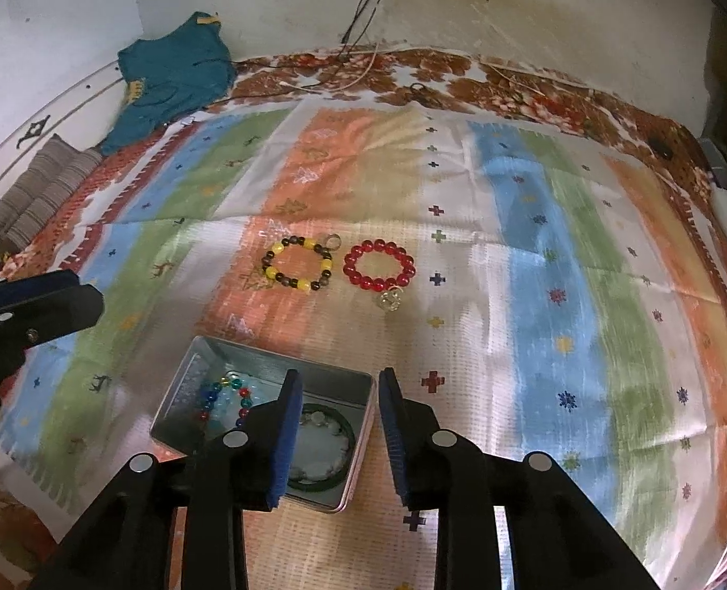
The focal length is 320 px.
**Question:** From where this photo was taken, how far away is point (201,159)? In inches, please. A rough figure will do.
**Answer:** 20 inches

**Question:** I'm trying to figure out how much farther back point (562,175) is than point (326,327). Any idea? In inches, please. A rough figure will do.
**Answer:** 6 inches

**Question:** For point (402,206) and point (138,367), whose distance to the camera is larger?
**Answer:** Point (402,206)

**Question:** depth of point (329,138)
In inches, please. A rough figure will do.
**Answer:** 20 inches

